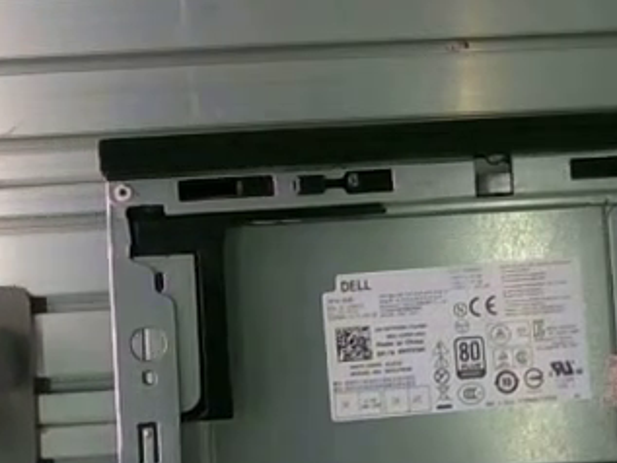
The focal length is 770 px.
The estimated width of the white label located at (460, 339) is 4 centimetres.
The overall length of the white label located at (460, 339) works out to 8 centimetres.
